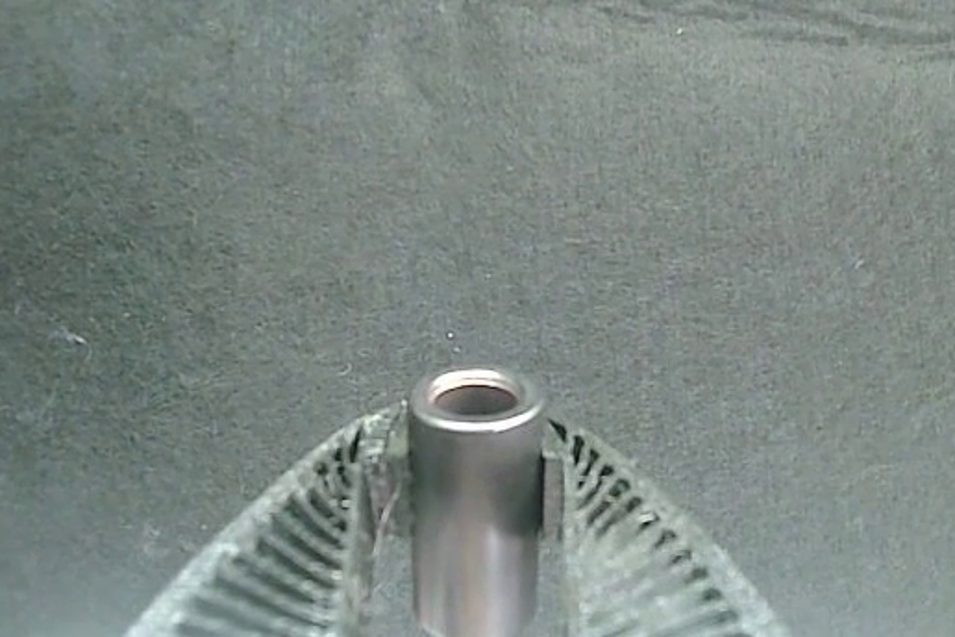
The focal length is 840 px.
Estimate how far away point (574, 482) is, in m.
0.12
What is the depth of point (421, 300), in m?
0.24
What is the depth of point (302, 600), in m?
0.09
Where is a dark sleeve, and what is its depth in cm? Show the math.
Position in the image: (476, 519)
Opposite edges: (409, 507), (542, 509)
Span in pixels = √((542 − 409)² + (509 − 507)²) = 133 px
Physical span ≈ 2.0 cm
Depth = focal length × physical span ÷ span in pixels = 840 × 2.0 ÷ 133 = 12.6 cm
